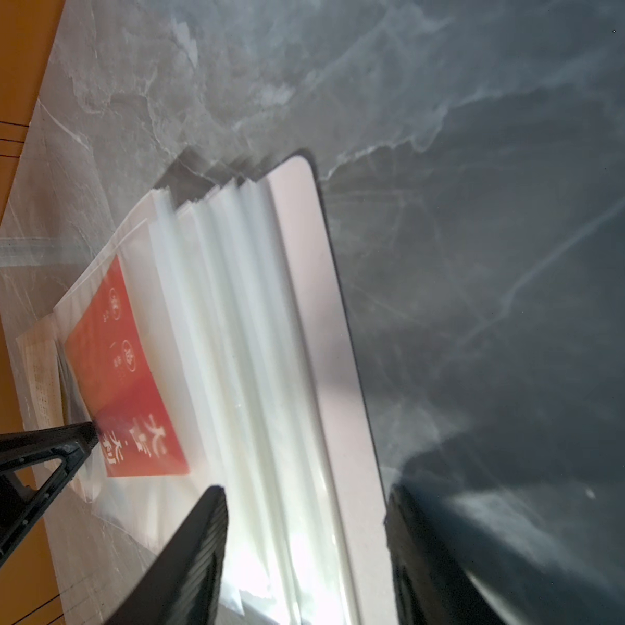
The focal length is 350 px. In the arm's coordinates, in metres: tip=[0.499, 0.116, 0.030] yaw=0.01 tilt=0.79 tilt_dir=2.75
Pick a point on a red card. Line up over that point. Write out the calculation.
Red card: at (140, 446)
Spot straight below the gripper: (345, 473)
Gap right in the image ~ -0.121 m
Gap up in the image ~ -0.035 m, ignoring height (the point only appears above the landing spot because of the viewpoint)
Image right, in the arm's axes = (cos(yaw), sin(yaw)) = (cos(0.01), sin(0.01)) = (1.000, 0.010)
Image up, in the arm's axes = (-sin(yaw), cos(yaw)) = (-0.010, 1.000)
Move = gap right * image right + gap up * image up = -0.121 * (1.000, 0.010) + (-0.035) * (-0.010, 1.000) = (-0.121, -0.036) m
New position = tip + move = (0.499, 0.116) + (-0.121, -0.036) = (0.378, 0.080) m
Length of the move = sqrt((-0.121)**2 + (-0.036)**2) = 0.126 m
Lined up before moving (within 0.02 m)? 0.126 >= 0.02, so no
